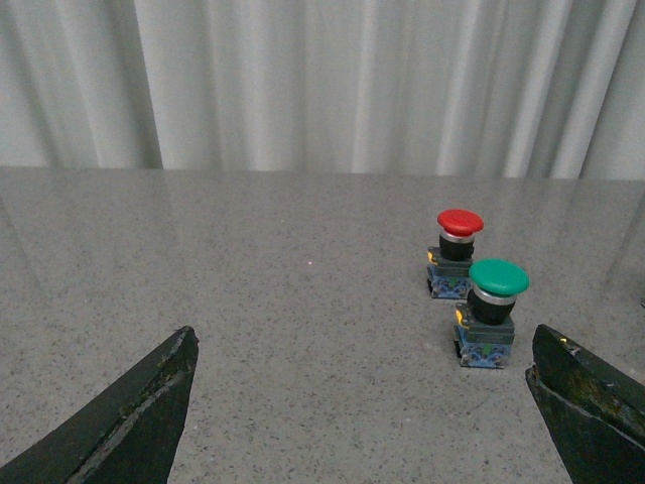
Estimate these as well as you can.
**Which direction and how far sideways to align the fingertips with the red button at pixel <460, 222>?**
Estimate: 10.8 centimeters right.

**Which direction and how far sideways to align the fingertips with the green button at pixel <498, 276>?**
Estimate: 10.5 centimeters right.

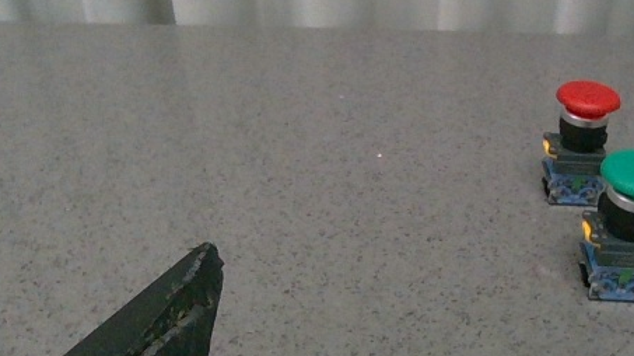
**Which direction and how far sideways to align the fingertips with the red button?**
Estimate: 10.8 centimeters right.

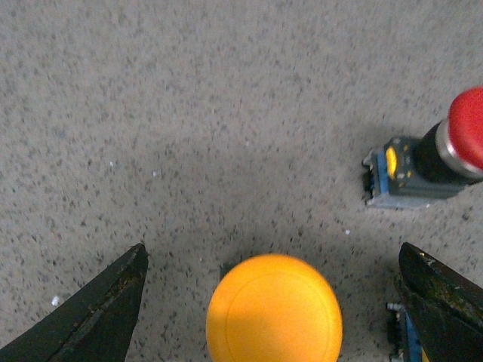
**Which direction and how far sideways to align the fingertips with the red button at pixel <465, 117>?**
Estimate: 8.1 centimeters right.

